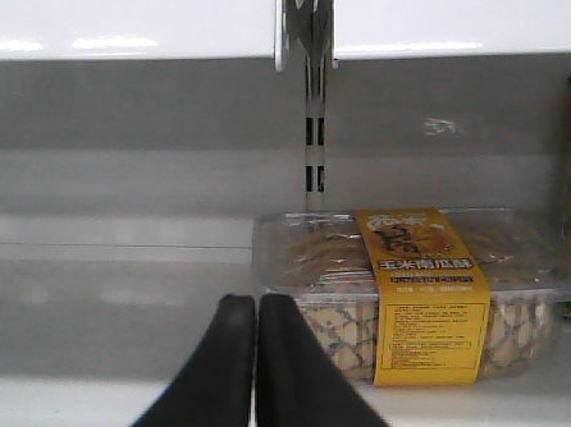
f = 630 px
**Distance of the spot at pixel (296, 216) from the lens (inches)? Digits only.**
22

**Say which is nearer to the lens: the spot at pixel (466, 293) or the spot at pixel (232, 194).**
spot at pixel (466, 293)

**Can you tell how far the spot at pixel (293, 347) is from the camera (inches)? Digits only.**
4

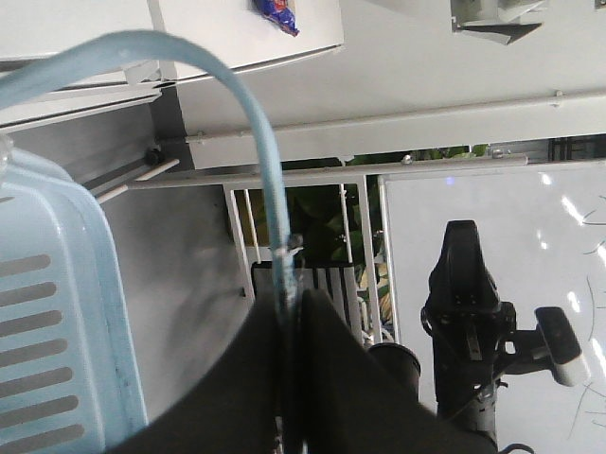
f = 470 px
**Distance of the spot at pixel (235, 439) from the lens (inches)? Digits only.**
2

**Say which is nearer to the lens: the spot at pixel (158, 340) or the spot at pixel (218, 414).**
spot at pixel (218, 414)

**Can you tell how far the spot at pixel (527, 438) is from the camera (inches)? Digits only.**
50

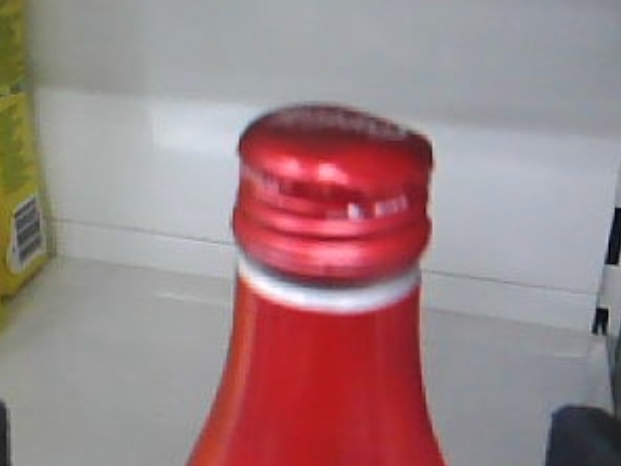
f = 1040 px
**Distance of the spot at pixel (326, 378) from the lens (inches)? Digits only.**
6

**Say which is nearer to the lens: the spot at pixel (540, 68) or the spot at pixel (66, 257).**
spot at pixel (540, 68)

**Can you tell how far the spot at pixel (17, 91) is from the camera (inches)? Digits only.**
18

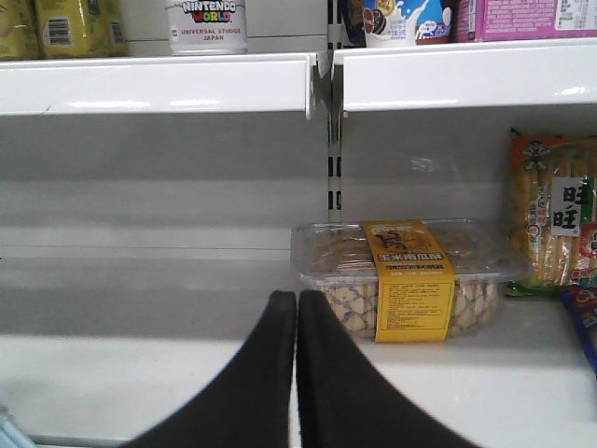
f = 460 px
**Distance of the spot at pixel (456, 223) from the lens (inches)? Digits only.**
23

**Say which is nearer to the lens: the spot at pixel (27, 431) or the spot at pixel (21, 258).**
spot at pixel (27, 431)

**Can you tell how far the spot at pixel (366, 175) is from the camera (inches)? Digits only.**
25

